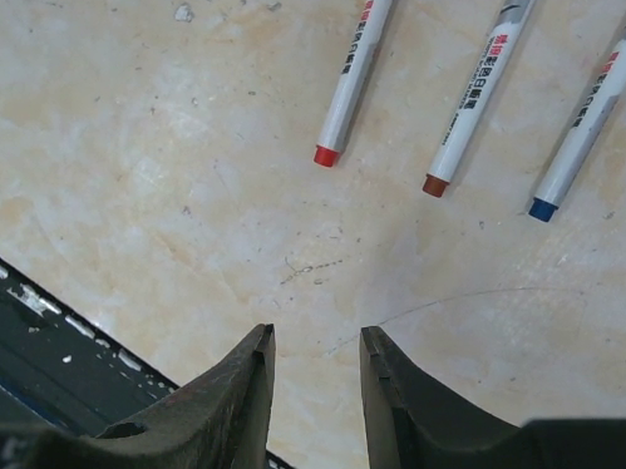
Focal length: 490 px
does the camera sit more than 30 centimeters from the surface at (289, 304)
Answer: no
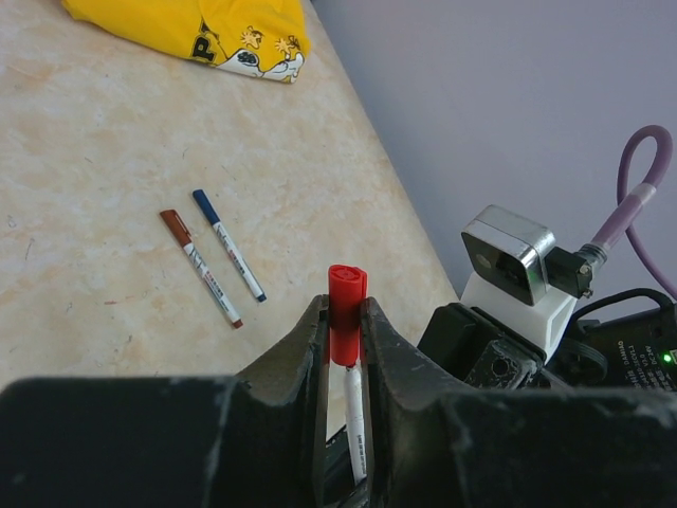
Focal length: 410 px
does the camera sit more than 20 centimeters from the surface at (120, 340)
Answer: yes
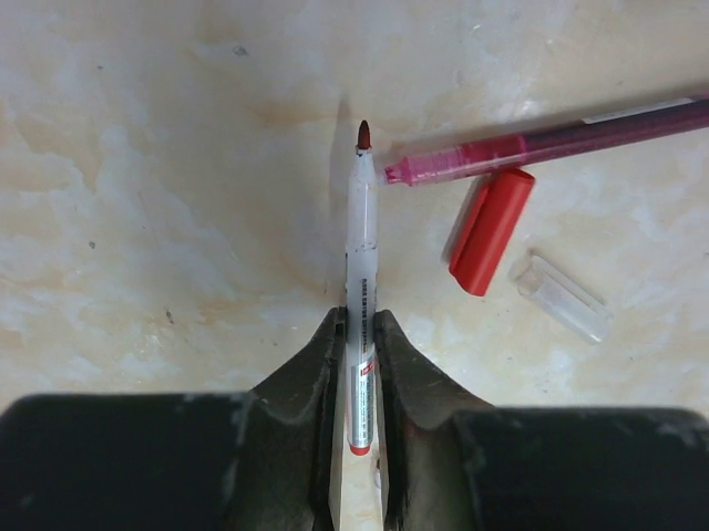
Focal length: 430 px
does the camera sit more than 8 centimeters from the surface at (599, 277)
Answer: yes
